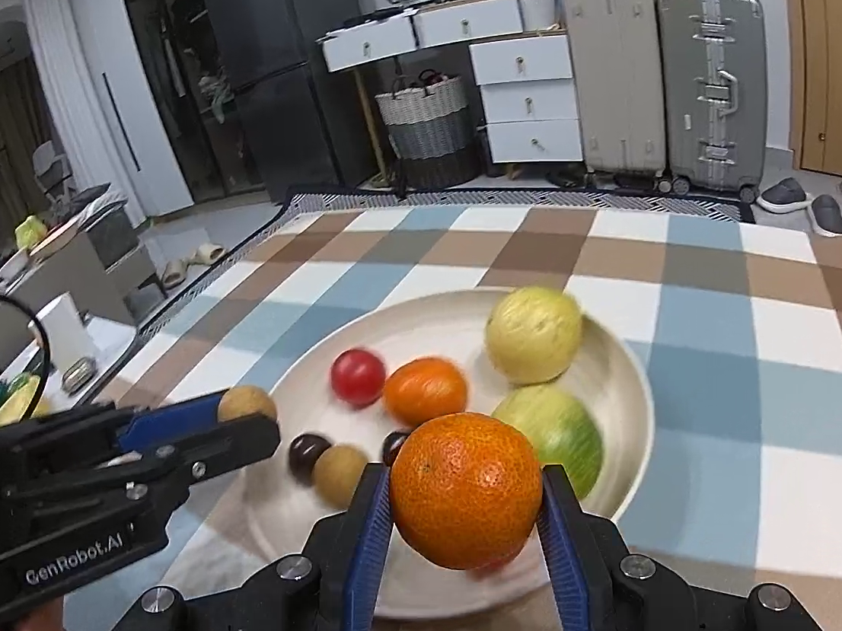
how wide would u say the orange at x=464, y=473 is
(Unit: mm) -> 38 millimeters
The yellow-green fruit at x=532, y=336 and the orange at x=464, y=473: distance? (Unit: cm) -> 13.2 centimeters
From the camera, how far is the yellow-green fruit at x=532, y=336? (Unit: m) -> 0.229 meters
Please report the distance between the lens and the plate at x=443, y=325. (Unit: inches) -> 11.9 inches
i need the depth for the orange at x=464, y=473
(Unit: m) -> 0.108 meters
